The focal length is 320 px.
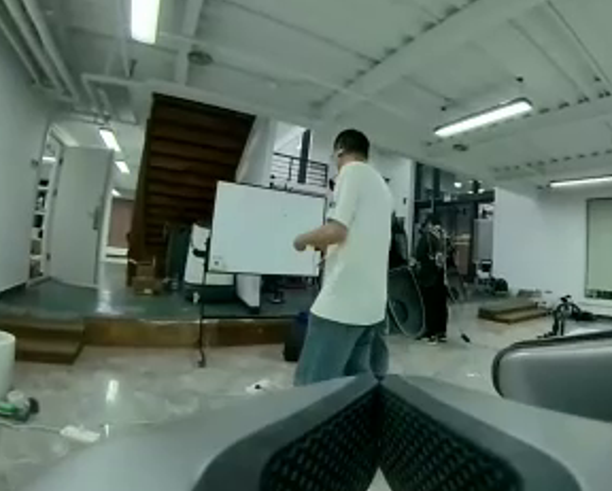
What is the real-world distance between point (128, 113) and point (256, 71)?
2130 mm

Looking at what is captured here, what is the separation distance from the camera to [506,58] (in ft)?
6.770

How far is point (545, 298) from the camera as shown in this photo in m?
4.941

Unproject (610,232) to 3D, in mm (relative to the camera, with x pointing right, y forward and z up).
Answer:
(5540, 4190, 147)

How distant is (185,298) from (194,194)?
1.654 metres

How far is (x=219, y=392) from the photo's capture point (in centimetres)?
232.9

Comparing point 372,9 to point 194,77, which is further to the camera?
point 194,77

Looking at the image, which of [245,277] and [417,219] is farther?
[417,219]

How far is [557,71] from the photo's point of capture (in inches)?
78.50

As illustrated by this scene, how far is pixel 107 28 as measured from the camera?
2.374 meters

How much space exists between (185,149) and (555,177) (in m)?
5.786

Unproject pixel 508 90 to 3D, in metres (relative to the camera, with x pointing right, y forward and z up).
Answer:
(1.977, 2.534, 1.568)

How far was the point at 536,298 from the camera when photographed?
5.079m

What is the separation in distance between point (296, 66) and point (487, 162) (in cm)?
372.8

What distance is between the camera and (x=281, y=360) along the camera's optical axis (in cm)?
310.1

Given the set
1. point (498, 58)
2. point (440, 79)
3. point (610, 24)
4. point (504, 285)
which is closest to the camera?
point (610, 24)

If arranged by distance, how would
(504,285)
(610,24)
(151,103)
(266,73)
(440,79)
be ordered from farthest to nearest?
(504,285), (151,103), (266,73), (440,79), (610,24)

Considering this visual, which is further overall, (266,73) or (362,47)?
(266,73)

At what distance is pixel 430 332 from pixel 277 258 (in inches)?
86.70

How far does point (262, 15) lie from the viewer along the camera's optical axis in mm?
2162

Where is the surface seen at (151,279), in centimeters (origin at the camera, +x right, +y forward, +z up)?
(-217.1, 444.2, -48.6)

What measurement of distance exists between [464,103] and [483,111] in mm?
528

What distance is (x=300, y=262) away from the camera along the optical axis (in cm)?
341.6
